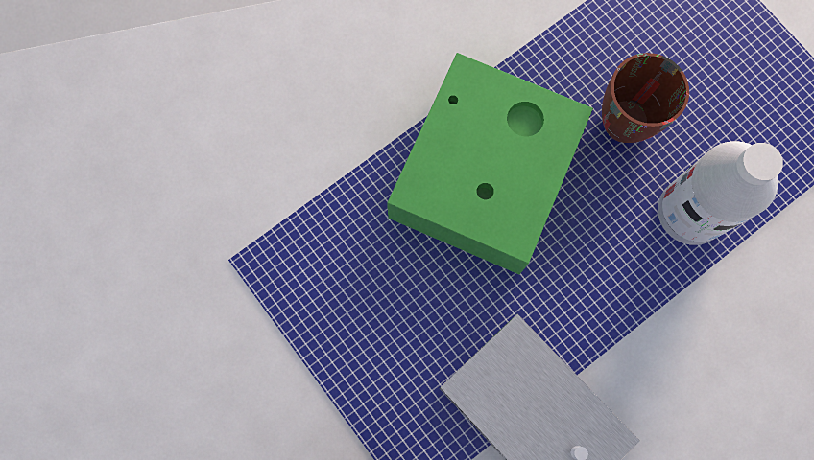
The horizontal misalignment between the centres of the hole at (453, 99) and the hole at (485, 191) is 9.0 centimeters.
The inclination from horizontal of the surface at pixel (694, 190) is 90°.
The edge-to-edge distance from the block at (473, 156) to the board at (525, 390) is 3.9 centimeters.
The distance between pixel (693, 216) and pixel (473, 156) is 19.6 centimeters.
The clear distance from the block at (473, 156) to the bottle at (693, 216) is 9.4 centimeters.
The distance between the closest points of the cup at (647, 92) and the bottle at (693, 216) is 4.0 centimeters.
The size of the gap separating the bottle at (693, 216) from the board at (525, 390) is 16.0 centimeters.
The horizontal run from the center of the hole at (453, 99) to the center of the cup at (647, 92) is 17.1 centimeters.
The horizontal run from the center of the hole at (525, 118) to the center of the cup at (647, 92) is 10.8 centimeters.
